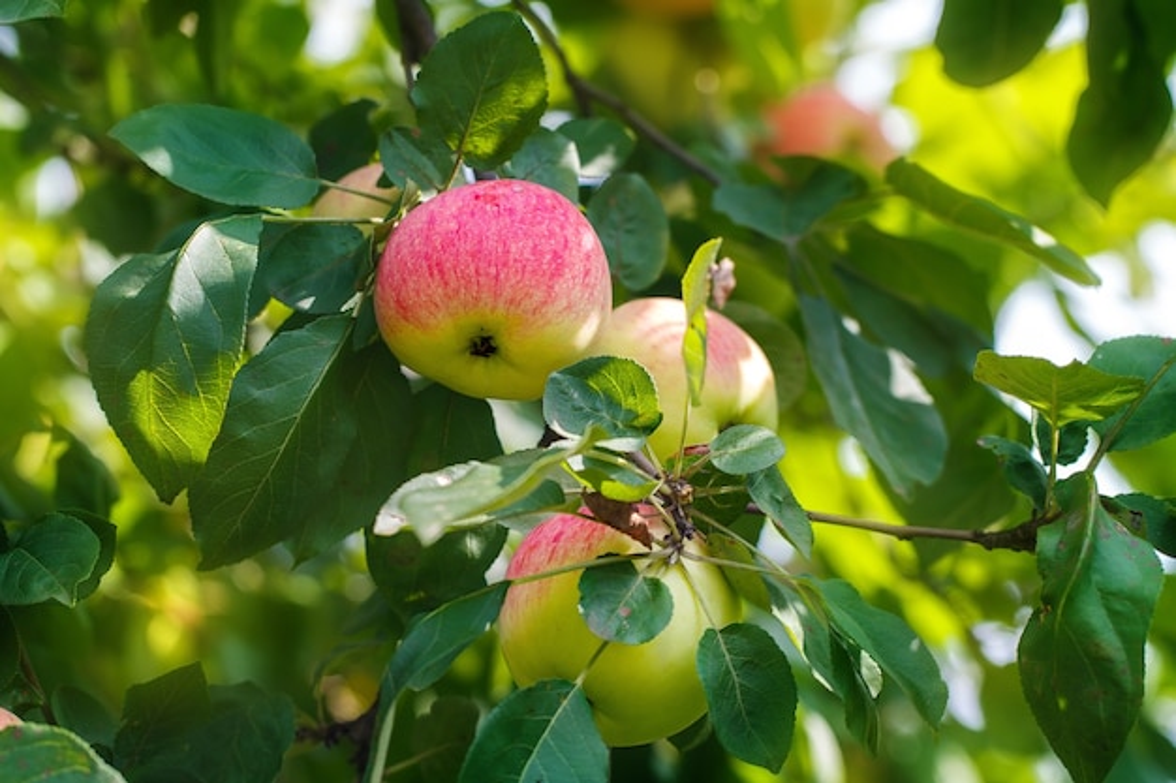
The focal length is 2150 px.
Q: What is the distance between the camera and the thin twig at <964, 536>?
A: The camera sees the thin twig at <964, 536> at a depth of 26.4 inches.
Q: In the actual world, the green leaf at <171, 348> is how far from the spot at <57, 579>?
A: The 3D distance between the green leaf at <171, 348> and the spot at <57, 579> comes to 3.1 inches.
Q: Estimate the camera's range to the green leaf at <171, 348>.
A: Measured from the camera, the green leaf at <171, 348> is 25.7 inches away.
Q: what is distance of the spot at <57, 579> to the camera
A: The camera is separated from the spot at <57, 579> by 25.6 inches.
